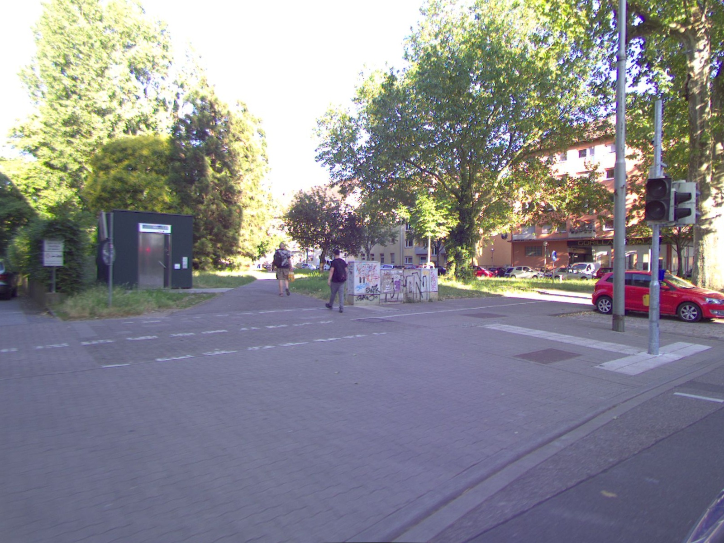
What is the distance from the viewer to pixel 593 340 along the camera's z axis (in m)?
8.84

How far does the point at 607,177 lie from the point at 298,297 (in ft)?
155

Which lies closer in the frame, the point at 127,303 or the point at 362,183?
the point at 127,303

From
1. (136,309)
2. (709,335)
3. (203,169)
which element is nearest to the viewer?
(709,335)

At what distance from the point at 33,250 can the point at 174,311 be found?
5090 millimetres

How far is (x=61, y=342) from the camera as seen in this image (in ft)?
25.6

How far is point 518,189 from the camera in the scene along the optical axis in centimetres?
4106

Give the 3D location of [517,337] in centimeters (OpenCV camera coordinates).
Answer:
(319, 129, 910)

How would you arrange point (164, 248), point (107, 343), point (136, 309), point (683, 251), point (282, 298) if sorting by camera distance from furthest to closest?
point (683, 251) > point (164, 248) > point (282, 298) > point (136, 309) > point (107, 343)

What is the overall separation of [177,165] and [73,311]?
25.6 meters

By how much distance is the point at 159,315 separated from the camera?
37.3 feet

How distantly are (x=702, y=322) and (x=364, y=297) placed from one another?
32.0 feet

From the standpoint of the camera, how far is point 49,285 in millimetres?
15253

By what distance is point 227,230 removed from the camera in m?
34.4

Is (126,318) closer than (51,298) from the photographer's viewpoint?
Yes

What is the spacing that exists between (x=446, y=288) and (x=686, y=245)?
108 ft

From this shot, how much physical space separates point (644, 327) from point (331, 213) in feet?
118

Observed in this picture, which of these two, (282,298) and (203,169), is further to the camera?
(203,169)

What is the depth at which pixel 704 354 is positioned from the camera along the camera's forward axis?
26.2 feet

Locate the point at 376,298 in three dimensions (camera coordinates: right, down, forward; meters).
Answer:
(0.53, 0.91, 15.50)

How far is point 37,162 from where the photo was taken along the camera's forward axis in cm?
5979

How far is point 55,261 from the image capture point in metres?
13.1

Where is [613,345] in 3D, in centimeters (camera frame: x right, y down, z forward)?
(484, 136, 851)
